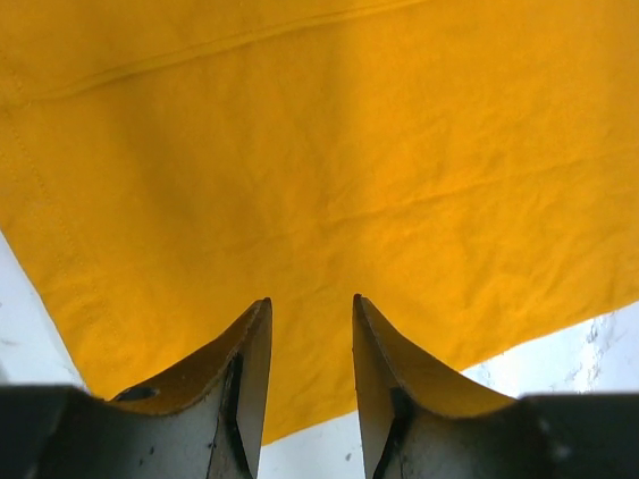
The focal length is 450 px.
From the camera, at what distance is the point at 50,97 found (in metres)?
0.156

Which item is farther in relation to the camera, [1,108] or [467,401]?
[1,108]

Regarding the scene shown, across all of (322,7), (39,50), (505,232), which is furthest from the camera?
(505,232)

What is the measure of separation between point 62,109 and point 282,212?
0.297 ft

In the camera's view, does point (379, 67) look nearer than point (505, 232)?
Yes

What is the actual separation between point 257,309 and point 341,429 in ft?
0.496

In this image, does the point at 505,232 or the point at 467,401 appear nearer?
the point at 467,401

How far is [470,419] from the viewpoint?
4.2 centimetres

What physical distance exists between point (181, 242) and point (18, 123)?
0.071 m

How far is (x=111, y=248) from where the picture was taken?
0.585ft

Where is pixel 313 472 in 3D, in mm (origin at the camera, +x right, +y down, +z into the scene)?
(-3, 137, 256)

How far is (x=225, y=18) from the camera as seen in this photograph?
16.2 centimetres

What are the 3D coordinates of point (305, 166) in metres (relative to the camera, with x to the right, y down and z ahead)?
(-0.006, -0.031, 0.190)

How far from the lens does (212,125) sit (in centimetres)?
17.4

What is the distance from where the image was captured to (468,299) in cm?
24.0

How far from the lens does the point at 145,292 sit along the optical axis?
18.9 centimetres

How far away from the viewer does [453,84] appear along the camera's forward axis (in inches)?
7.67

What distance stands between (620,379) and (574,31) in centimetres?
24.1

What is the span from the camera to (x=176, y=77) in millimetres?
165

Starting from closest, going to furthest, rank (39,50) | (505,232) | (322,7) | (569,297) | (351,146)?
(39,50) < (322,7) < (351,146) < (505,232) < (569,297)

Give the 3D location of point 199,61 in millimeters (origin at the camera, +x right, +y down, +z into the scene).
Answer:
(-45, -66, 165)

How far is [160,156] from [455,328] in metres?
0.175

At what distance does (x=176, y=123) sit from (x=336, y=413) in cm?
17.0
